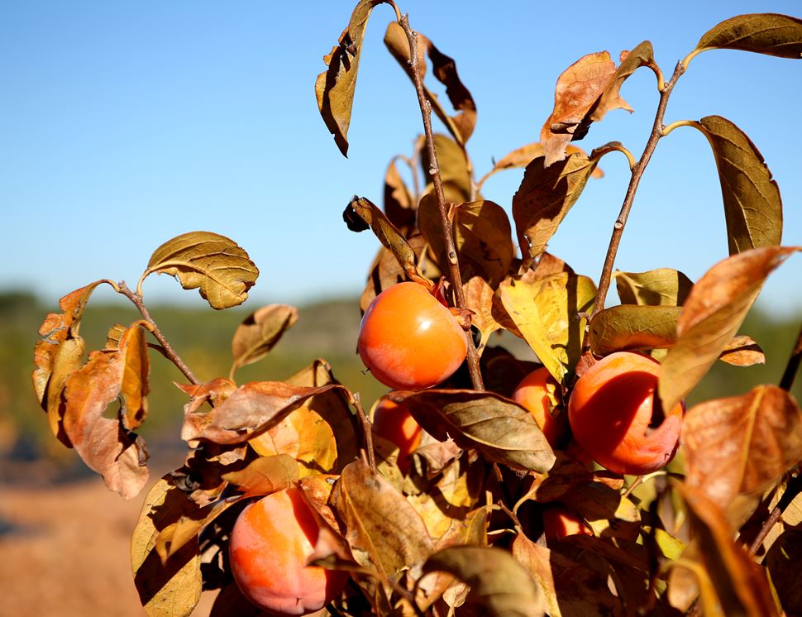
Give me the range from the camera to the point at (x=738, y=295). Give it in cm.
Roughly 48.2 cm.
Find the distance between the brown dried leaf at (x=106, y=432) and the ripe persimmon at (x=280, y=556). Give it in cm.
Roughly 12.8 cm.
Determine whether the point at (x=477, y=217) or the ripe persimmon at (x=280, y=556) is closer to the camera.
The ripe persimmon at (x=280, y=556).
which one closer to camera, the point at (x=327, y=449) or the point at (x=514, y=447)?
The point at (x=514, y=447).
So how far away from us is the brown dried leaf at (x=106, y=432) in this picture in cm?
Roughly 60.2 cm.
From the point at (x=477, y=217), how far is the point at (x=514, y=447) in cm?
Roughly 18.4 cm.
